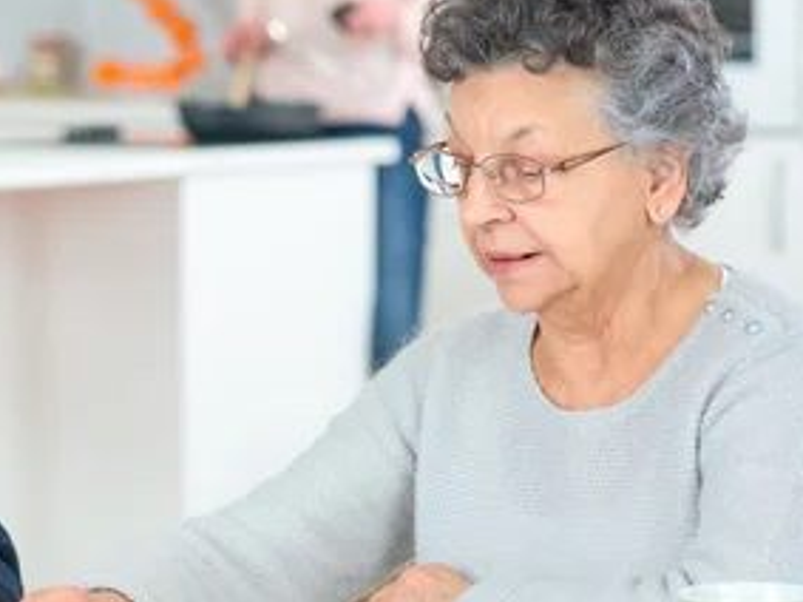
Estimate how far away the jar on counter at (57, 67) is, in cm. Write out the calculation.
Edge pixels: (53, 31), (53, 95)
Physical span ≈ 16.0 cm
Span in pixels = 95 − 31 = 64 px
Focal length ≈ 3890 px
Depth = focal length × physical span ÷ span in pixels = 3890 × 16.0 ÷ 64 = 972.5 cm
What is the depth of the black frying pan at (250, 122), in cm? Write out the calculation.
Edge pixels: (180, 121), (322, 121)
Physical span ≈ 23.9 cm
Span in pixels = 322 − 180 = 142 px
Depth = focal length × physical span ÷ span in pixels = 3890 × 23.9 ÷ 142 = 654.7 cm
